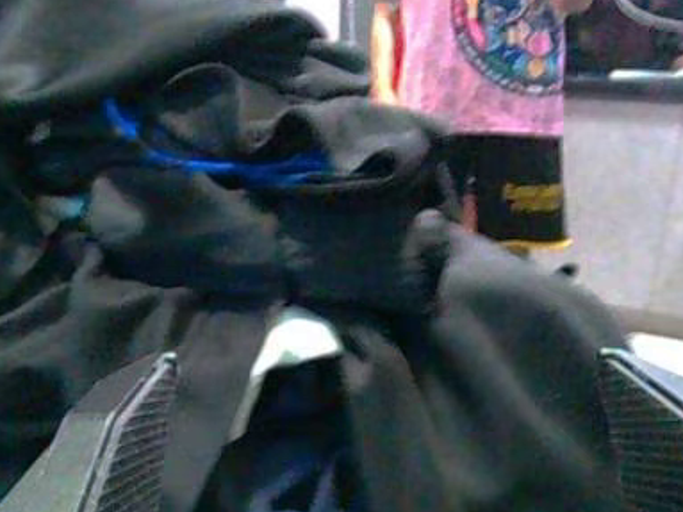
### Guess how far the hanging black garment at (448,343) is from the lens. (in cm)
25

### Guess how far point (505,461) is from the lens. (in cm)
24

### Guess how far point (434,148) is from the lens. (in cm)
24

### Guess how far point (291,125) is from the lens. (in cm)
24

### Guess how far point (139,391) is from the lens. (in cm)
9

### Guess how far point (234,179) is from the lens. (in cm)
24

